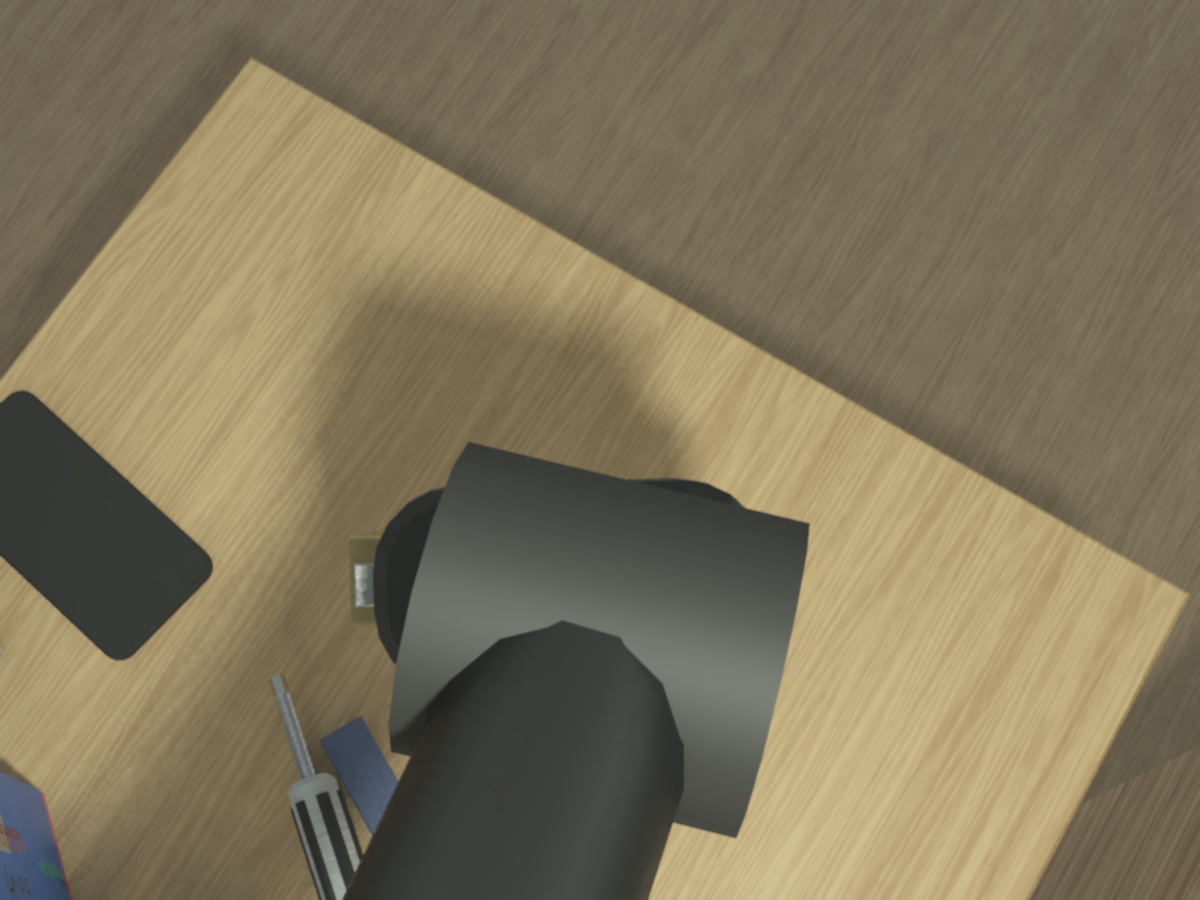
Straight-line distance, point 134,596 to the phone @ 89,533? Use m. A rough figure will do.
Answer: The distance from point 134,596 to the phone @ 89,533 is 0.04 meters.
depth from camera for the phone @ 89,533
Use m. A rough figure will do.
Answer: Along the camera's viewing axis, the phone @ 89,533 is 0.93 meters out.
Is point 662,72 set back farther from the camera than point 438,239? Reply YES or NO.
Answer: YES
